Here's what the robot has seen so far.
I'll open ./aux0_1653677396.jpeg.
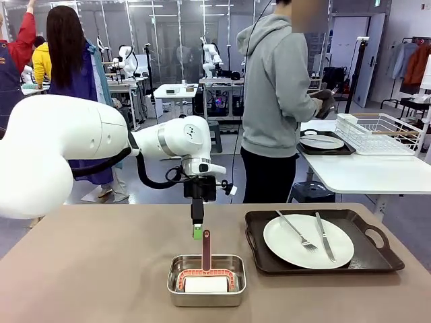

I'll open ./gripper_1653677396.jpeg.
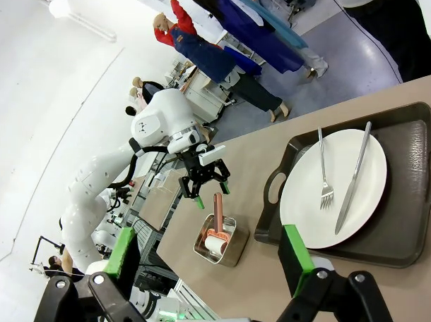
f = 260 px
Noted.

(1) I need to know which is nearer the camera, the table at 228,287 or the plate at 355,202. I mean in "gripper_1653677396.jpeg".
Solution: the plate
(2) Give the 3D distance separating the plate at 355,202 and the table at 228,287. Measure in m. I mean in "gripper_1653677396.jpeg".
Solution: ~0.38 meters
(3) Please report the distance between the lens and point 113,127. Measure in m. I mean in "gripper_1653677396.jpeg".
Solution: ~4.66 meters
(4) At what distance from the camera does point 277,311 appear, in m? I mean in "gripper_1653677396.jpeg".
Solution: ~0.42 meters
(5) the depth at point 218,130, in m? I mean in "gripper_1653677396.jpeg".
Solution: ~4.32 meters
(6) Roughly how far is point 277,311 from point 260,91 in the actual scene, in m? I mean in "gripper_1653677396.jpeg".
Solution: ~2.36 meters
